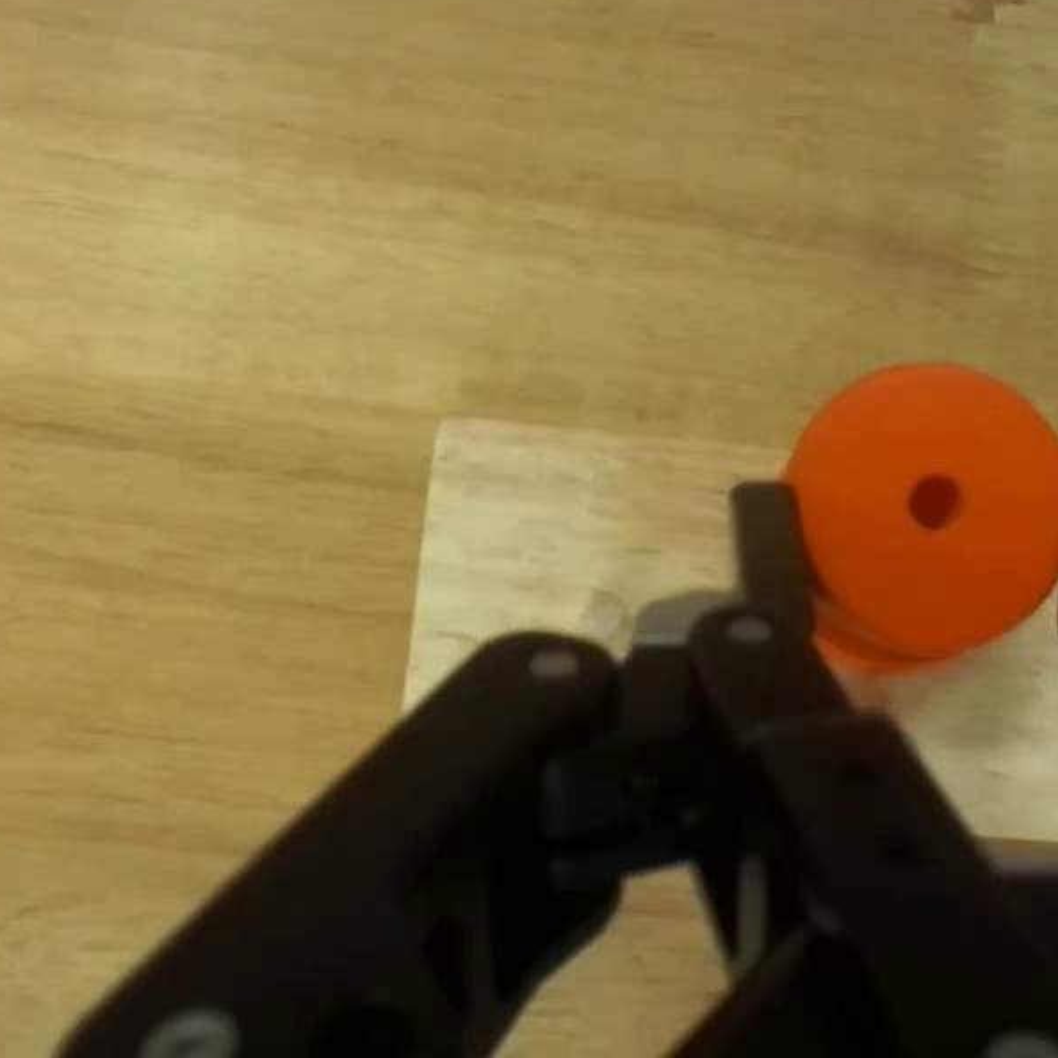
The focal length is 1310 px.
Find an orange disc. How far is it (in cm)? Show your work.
Location: (930, 481)
Endpoints: (904, 367), (965, 649)
Size in the image = sqrt((965 - 904)^2 + (649 - 367)^2) = 289 px
Physical size: about 3.5 cm
Distance from the camera = focal length * physical size / size in the image = 1310 * 3.5 / 289 = 15.9 cm
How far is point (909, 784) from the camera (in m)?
0.096
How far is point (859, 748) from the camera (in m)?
0.100
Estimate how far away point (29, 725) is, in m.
0.191
